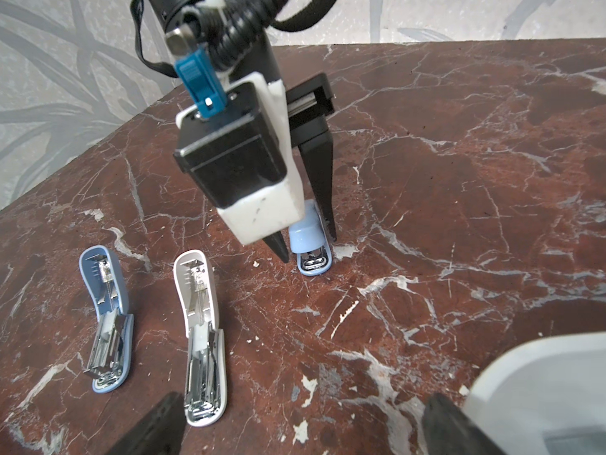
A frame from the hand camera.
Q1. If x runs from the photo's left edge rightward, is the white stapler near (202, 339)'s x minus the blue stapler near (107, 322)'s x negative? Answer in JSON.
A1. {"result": "no"}

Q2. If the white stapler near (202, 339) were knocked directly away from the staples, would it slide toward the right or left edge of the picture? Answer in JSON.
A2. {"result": "left"}

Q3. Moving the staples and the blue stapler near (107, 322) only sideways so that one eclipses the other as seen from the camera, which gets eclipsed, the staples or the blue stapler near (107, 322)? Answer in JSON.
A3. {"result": "the blue stapler"}

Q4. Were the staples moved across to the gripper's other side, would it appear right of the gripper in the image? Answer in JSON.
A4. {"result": "no"}

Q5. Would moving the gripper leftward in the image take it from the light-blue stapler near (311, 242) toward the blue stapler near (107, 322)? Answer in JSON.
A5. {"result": "yes"}

